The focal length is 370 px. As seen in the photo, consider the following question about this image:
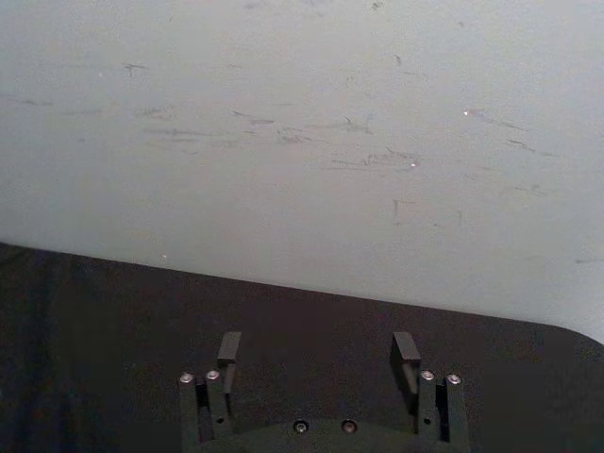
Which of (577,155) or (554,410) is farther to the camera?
(577,155)

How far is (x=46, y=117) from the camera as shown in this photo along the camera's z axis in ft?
1.272

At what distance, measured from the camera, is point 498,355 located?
0.344 m

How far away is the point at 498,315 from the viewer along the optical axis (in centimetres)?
40.1

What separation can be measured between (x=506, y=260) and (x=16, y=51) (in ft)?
1.743

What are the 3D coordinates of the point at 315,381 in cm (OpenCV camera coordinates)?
(1.3, 12.7, 30.4)

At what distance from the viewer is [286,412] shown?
27.7 centimetres

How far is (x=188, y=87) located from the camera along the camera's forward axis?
0.353 metres

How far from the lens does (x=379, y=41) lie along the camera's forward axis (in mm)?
312

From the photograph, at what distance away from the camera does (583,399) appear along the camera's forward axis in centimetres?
31.0

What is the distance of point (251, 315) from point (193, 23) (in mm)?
276

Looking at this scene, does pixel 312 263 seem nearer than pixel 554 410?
No

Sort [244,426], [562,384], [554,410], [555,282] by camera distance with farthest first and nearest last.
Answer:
[555,282]
[562,384]
[554,410]
[244,426]

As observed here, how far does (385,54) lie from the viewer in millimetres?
316

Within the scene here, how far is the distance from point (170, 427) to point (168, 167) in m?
0.246

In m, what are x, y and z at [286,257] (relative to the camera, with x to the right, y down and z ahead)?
(-0.015, 0.034, 0.412)

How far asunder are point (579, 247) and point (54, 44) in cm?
54.6

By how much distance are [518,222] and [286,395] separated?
0.883 ft

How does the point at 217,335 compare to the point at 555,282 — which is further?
the point at 555,282

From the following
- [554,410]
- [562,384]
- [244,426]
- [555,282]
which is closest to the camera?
[244,426]

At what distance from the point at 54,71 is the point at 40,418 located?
0.316 meters

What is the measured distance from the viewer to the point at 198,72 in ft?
1.135

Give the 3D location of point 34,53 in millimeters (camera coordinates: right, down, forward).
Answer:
(-261, -171, 362)
